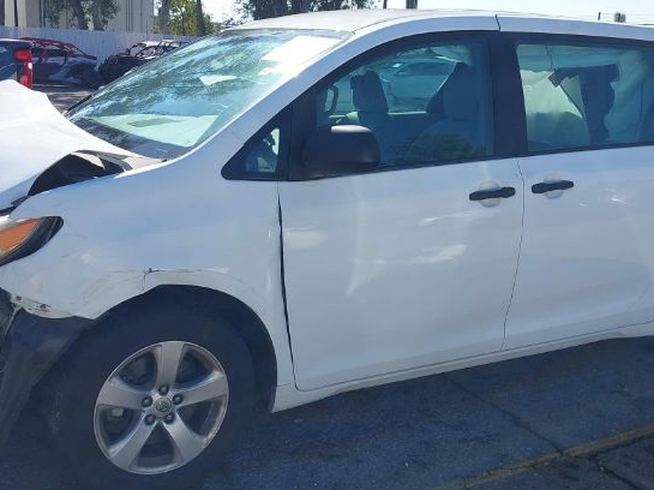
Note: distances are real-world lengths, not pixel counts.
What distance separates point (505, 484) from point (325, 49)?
1.97m

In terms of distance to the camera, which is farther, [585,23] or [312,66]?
[585,23]

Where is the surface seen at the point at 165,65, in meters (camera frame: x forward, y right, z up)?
(4.75, -0.84, 0.93)

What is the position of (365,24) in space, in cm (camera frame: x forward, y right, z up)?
(405, 17, 98)

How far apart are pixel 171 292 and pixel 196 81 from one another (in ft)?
4.01

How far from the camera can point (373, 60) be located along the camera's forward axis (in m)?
3.92

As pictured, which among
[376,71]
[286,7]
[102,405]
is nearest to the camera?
[102,405]

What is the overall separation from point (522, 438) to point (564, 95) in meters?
1.66

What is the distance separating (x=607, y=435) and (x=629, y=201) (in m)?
1.15

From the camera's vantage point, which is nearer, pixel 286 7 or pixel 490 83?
pixel 490 83

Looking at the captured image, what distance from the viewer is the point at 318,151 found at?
357 cm

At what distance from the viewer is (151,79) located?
4.58m

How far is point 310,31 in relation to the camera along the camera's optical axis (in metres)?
4.18

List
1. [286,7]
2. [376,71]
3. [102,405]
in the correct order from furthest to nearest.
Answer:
[286,7], [376,71], [102,405]

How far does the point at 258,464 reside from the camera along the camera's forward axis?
12.8 feet

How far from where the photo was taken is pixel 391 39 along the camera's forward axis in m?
3.96

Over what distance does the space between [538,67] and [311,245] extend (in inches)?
61.8

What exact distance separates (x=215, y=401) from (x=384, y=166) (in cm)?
119

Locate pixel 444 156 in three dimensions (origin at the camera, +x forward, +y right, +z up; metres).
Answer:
(4.03, 0.52, 0.39)

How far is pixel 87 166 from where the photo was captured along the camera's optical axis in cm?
347

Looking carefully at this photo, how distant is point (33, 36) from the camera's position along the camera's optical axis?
36607 millimetres

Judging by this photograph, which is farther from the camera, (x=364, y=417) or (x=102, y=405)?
(x=364, y=417)

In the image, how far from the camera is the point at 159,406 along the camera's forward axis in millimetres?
3482
